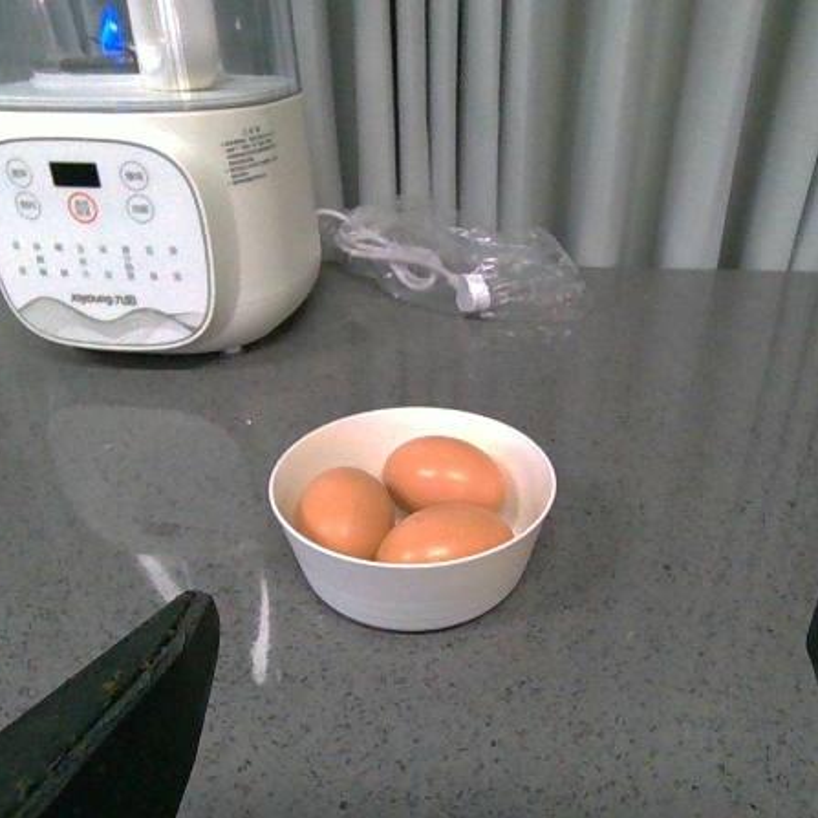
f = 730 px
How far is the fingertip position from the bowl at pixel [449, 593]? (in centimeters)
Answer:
Something like 17.3 cm.
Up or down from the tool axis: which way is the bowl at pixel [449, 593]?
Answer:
For pointing at the bowl at pixel [449, 593], the required vertical shift in the tool frame is down.
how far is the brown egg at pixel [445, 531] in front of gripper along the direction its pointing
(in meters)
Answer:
Approximately 0.148 m.
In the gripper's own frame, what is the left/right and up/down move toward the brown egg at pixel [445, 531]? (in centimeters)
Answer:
Move the gripper 0.7 cm to the left and 9.6 cm down.
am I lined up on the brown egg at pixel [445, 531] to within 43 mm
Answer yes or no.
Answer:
No.
